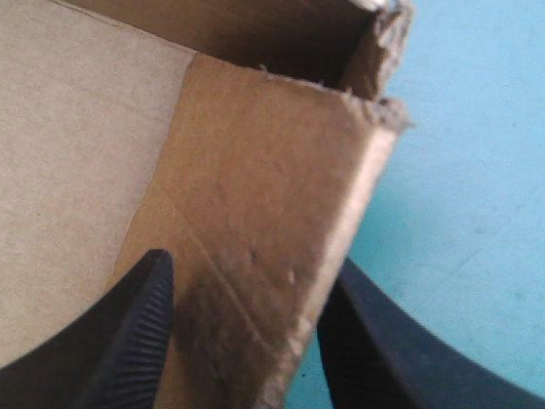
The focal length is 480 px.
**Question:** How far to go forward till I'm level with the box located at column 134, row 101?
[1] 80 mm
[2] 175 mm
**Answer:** [1]

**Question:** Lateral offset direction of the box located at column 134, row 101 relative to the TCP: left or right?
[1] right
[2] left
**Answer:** [2]

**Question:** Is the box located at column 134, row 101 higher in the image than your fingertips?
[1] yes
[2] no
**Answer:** [1]

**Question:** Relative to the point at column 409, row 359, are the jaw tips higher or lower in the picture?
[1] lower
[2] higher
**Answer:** [2]

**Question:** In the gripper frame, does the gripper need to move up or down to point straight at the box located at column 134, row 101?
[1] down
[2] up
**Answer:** [2]

